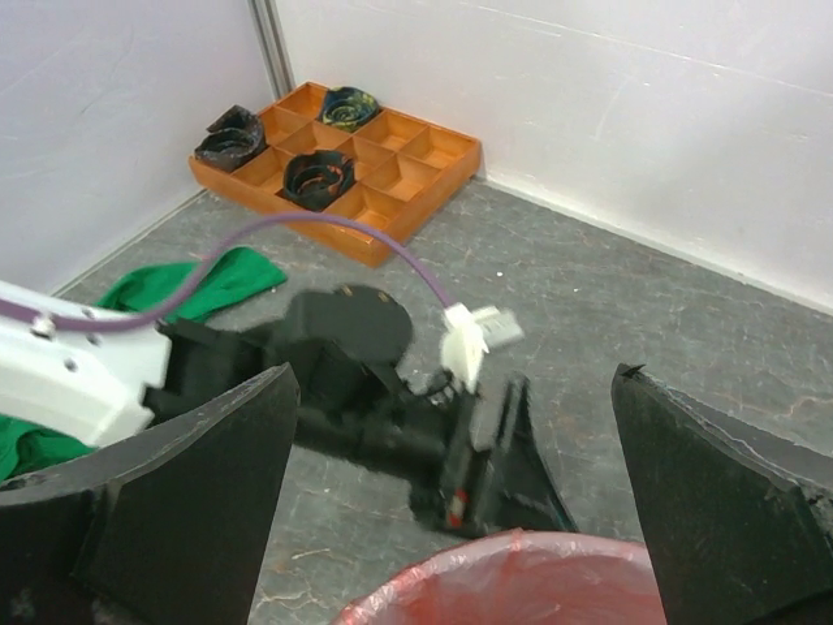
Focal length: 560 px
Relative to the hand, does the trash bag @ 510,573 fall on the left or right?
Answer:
Right
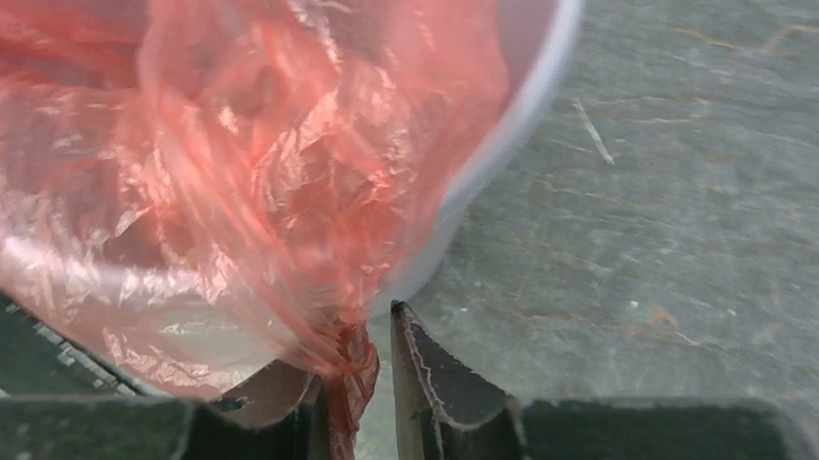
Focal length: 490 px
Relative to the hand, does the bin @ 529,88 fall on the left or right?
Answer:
Right
